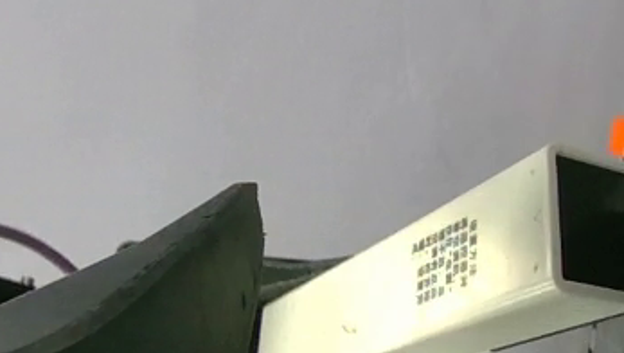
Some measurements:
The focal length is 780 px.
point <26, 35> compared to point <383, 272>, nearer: Point <383, 272>
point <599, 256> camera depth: 5 inches
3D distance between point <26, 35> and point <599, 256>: 27 inches
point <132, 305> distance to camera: 4 inches
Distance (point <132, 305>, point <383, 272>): 4 inches
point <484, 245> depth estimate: 6 inches
